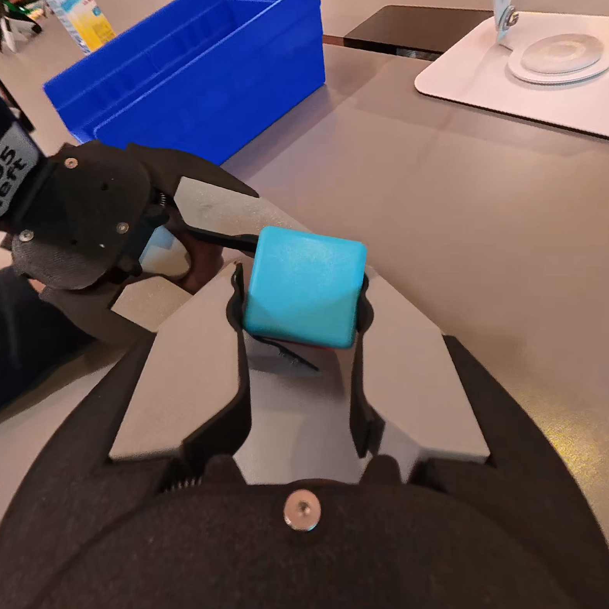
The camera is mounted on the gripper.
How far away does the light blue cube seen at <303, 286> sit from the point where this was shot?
0.114 m.
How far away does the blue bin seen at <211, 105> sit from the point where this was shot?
0.312 m.
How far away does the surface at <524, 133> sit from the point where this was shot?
0.268 m.
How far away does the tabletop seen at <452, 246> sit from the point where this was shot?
0.233 m.
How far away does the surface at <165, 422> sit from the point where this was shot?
0.067 m.
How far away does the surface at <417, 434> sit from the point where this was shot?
0.066 m.
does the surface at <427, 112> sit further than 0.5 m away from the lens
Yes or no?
No.
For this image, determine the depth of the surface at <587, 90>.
0.269 m.
